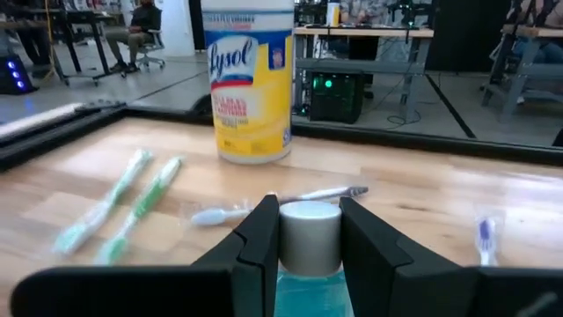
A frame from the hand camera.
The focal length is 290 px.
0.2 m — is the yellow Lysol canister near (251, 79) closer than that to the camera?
no
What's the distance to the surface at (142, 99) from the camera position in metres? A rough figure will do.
3.59 m
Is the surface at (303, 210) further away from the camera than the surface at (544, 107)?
no
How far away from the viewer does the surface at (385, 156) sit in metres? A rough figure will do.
0.40 m
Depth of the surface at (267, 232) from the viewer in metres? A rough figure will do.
0.08 m
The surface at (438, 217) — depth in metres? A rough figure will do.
0.28 m
